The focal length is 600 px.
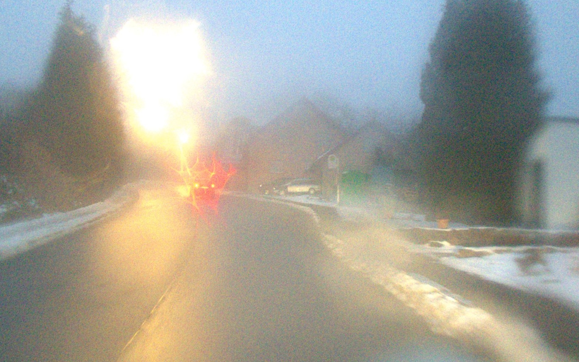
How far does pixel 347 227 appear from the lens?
63.8 ft

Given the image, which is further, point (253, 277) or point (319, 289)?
point (253, 277)

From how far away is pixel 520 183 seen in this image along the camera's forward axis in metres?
21.8

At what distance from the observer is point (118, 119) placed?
37041 millimetres

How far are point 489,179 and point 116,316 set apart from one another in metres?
17.6

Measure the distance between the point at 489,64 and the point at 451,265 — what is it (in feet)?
40.0

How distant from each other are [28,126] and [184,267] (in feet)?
56.2

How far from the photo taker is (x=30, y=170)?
22136 millimetres

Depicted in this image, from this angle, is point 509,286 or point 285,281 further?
point 285,281

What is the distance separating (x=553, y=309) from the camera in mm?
7293

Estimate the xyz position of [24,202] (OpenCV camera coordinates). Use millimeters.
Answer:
(-9167, 717, 20507)

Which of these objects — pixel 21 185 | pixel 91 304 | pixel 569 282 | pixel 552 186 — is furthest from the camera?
pixel 21 185

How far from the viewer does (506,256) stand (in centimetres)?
1163

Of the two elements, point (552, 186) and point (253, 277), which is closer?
point (253, 277)

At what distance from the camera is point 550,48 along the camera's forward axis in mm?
22115

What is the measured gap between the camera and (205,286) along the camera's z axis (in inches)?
350

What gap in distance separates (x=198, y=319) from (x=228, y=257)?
517 cm

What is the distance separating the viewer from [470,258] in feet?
37.4

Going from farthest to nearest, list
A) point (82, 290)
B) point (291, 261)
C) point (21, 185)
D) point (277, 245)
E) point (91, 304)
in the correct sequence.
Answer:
point (21, 185), point (277, 245), point (291, 261), point (82, 290), point (91, 304)

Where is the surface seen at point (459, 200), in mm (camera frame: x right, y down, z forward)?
(6279, 691, 22026)

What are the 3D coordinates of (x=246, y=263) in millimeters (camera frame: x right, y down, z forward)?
(-842, 1550, 11692)

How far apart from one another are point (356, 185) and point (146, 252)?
23.0 m

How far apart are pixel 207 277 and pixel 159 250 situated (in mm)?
3989
